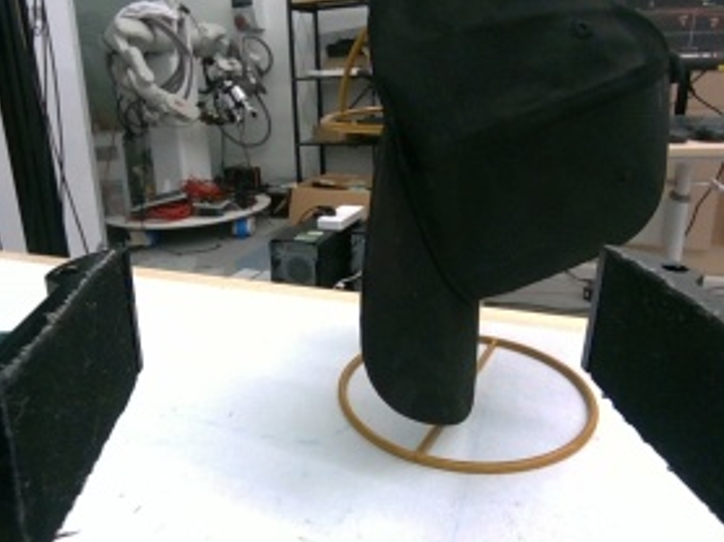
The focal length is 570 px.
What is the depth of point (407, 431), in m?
0.332
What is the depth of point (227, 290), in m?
0.570
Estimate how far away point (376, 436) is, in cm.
32.2
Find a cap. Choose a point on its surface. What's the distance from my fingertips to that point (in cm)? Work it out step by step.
Where the fingertips would meet: at (345, 290), depth ~ 11.2 cm
Cap: at (498, 131), depth ~ 23.7 cm
Ahead = object depth - fingertip depth = 23.7 - 11.2 = 12.5 cm
Right of the fingertips ~ 7.4 cm
Down from the fingertips ~ -5.7 cm
Total distance = sqrt(ahead**2 + right**2 + down**2) = sqrt(12.5**2 + 7.4**2 + (-5.7)**2) = 15.6 cm
